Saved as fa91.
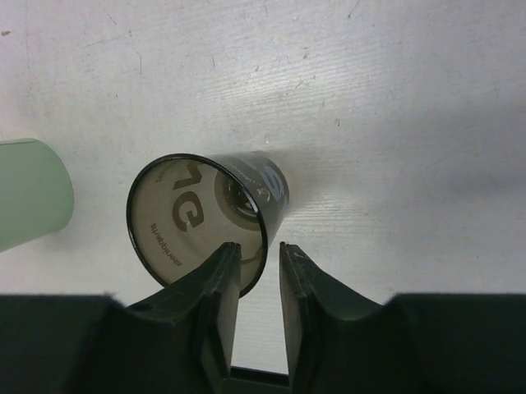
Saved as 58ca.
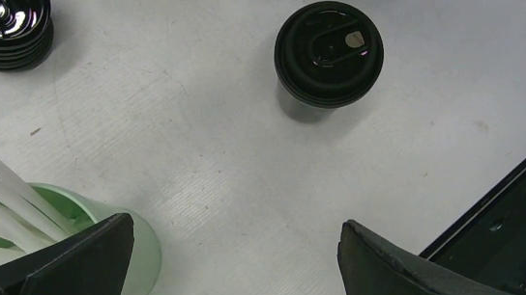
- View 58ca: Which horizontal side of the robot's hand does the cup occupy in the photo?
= left
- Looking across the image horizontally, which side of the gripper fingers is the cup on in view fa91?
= left
